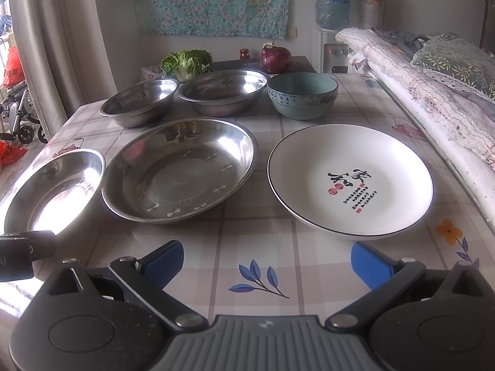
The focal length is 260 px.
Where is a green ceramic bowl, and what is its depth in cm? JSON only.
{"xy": [297, 87], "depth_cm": 44.3}
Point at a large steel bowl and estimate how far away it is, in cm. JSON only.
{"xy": [56, 193], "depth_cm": 30.9}
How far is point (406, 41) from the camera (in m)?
0.737
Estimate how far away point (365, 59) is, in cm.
64.5
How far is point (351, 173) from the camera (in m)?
0.298
